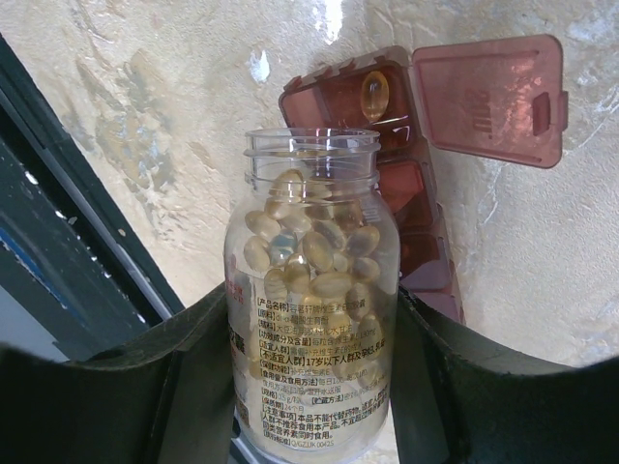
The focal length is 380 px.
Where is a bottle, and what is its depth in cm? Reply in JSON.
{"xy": [312, 246], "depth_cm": 9.1}
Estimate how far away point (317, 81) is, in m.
0.114
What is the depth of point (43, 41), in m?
0.149
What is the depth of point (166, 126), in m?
0.159
